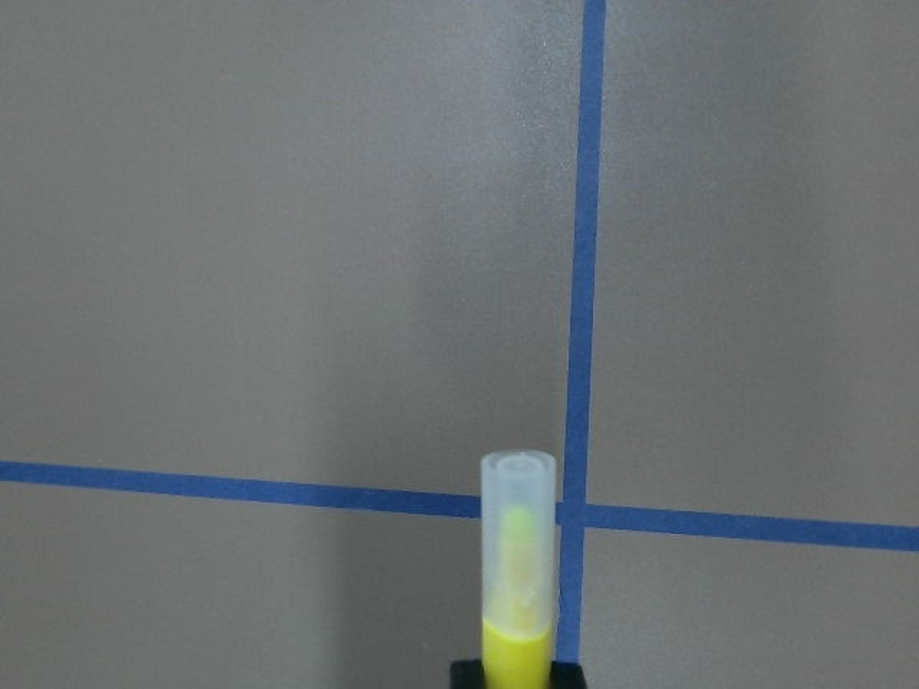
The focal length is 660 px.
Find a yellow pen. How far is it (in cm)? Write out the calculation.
Location: (519, 477)
Edges: (483, 569), (553, 569)
Span in pixels = 553 - 483 = 70 px
True span ≈ 1.6 cm
Distance from the camera = focal length × true span / span in pixels = 660 × 1.6 / 70 = 15.1 cm
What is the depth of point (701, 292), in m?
0.290
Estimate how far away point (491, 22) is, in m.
0.311
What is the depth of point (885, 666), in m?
0.270
